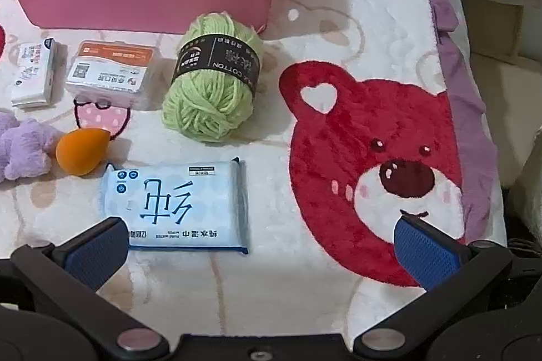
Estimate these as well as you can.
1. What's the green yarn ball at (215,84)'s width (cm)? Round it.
7 centimetres
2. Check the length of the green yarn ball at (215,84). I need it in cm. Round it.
11 centimetres
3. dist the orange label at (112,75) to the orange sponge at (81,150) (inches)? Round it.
3 inches
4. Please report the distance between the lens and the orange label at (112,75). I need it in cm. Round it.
37 centimetres
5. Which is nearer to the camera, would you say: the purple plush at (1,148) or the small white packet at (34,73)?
the purple plush
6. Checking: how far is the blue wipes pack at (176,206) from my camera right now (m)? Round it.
0.33 metres
